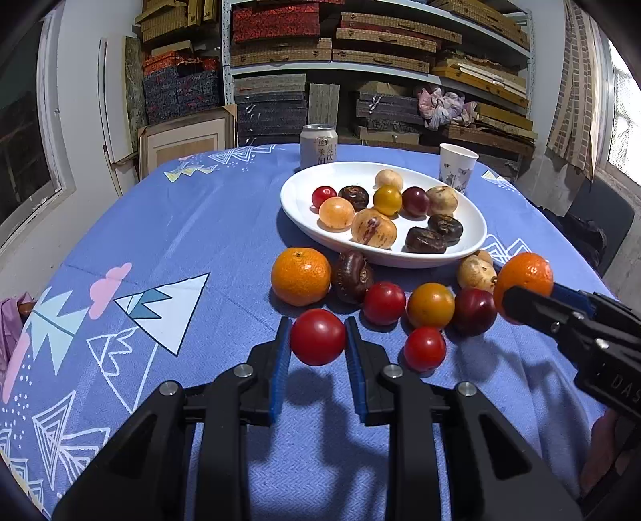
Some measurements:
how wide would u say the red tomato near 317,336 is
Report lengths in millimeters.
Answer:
Roughly 27 mm.
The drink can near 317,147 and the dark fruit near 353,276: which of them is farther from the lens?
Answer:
The farther one is the drink can.
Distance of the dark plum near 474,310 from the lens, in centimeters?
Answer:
15.3 cm, roughly.
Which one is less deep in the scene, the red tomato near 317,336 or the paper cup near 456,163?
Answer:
The red tomato sits closer.
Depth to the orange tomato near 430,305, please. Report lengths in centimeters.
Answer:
That's 16.0 cm.
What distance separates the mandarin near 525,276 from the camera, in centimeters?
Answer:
It's about 10.2 cm away.
